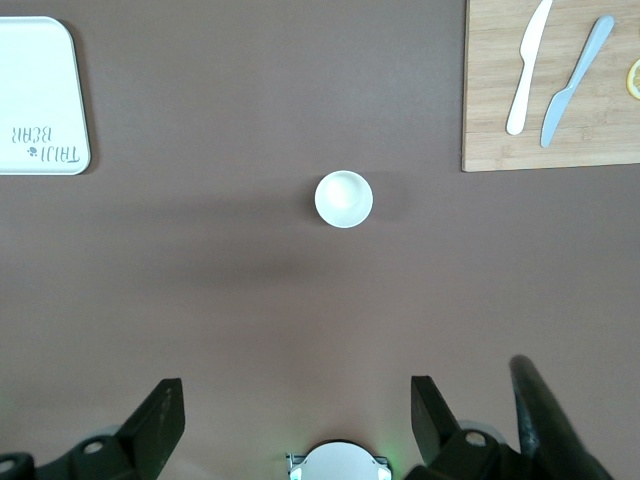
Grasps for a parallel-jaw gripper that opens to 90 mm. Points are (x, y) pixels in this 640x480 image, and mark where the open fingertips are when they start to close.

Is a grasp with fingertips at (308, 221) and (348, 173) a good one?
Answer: No

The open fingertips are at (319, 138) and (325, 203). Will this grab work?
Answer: No

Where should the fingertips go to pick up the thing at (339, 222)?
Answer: [[312, 194], [375, 194]]

